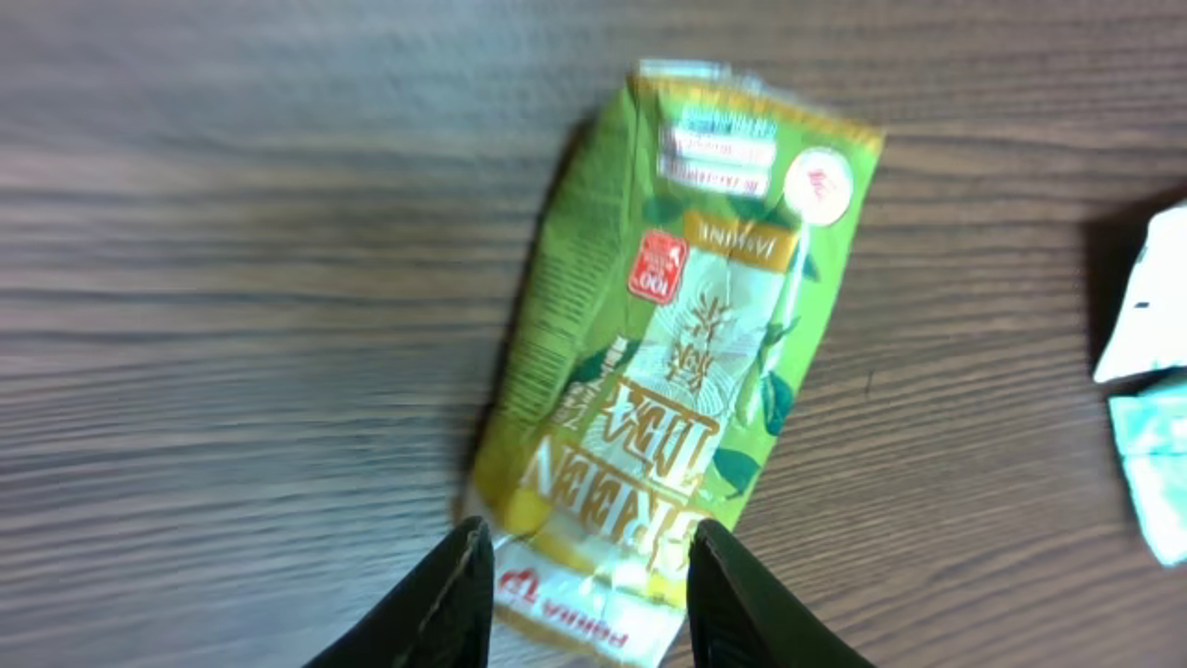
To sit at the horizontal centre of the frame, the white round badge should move left.
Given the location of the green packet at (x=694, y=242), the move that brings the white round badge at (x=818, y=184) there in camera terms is 1 in left, 0 in down and 0 in forward.
